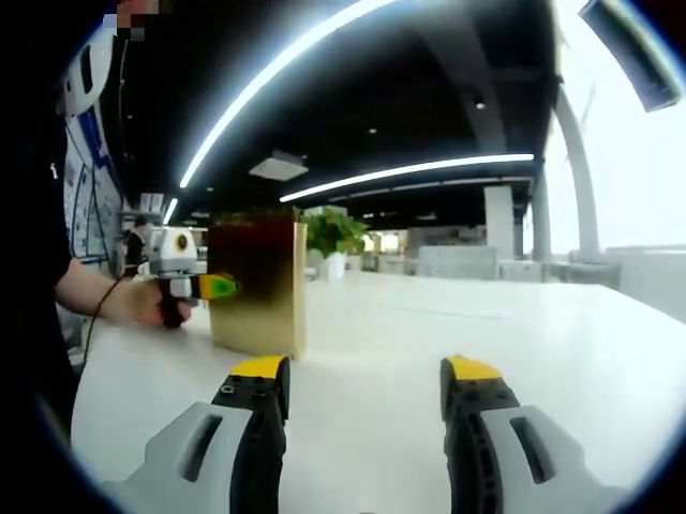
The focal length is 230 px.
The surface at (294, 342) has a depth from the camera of 0.230 metres.
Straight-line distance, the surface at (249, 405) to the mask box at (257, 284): 0.189 metres.
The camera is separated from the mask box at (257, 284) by 0.233 metres.
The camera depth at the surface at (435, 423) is 0.127 metres.
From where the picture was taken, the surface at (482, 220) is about 4.810 metres away.
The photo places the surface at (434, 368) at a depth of 0.214 metres.
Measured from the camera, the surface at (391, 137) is 3.211 metres away.
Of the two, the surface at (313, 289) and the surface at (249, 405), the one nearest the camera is the surface at (249, 405).
